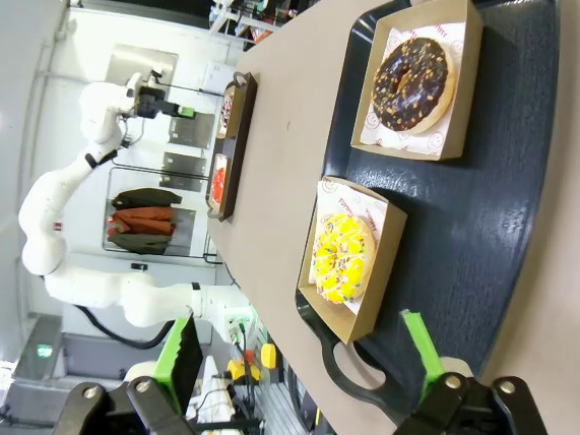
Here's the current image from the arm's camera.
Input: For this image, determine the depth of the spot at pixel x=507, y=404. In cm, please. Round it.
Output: approximately 8 cm
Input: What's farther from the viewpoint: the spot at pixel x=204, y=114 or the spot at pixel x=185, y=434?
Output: the spot at pixel x=204, y=114
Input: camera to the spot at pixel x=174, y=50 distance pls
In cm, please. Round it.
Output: approximately 388 cm
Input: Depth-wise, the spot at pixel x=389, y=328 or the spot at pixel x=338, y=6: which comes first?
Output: the spot at pixel x=389, y=328
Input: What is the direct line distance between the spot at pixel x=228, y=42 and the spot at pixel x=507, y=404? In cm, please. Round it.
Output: approximately 462 cm
